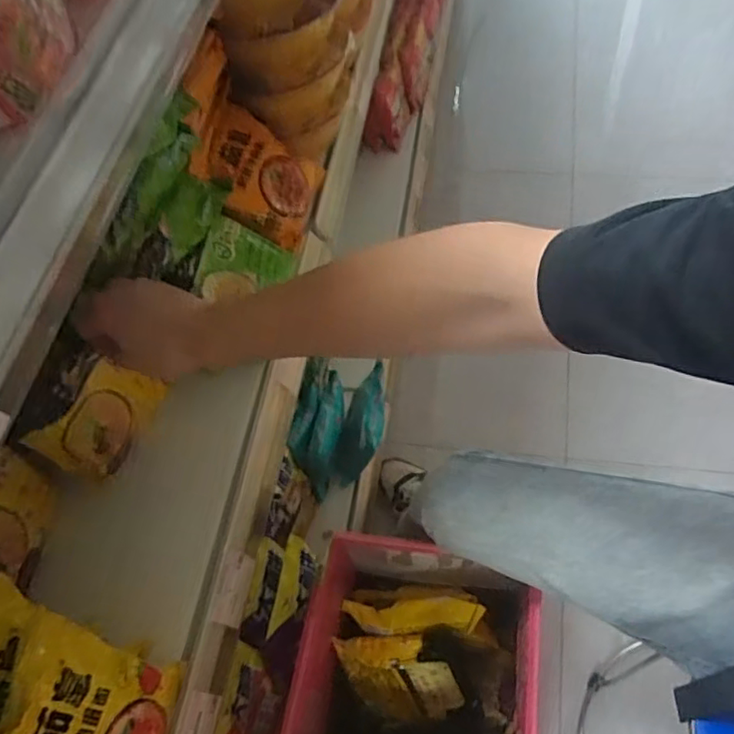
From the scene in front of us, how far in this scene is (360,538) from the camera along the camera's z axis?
25.98 inches

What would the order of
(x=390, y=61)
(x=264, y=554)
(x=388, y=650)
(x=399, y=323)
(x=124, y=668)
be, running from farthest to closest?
(x=390, y=61)
(x=264, y=554)
(x=388, y=650)
(x=124, y=668)
(x=399, y=323)

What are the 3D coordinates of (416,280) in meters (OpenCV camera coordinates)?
(0.031, -0.048, 0.374)

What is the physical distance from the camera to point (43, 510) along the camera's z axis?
0.601 meters

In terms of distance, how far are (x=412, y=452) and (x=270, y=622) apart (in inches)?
22.22

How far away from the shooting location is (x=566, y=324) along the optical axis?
32.4cm

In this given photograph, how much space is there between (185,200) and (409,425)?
0.678 m

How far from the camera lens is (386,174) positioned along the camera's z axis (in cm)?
166.2

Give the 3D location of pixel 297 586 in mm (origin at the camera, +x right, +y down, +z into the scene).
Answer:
(-88, 286, 765)

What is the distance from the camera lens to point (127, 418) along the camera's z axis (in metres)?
0.621

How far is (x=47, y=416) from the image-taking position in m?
0.556

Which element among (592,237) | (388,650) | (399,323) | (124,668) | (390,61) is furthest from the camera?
(390,61)

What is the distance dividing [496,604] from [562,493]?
261 millimetres

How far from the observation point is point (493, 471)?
0.552 m

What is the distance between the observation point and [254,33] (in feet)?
2.523

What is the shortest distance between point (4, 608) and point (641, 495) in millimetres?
507

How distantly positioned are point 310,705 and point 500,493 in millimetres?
306

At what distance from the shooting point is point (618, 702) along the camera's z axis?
33.77 inches

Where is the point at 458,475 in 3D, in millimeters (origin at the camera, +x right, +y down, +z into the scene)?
(88, 105, 568)

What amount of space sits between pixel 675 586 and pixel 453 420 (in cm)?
76.8

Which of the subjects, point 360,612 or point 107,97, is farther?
point 360,612

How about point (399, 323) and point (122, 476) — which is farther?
point (122, 476)
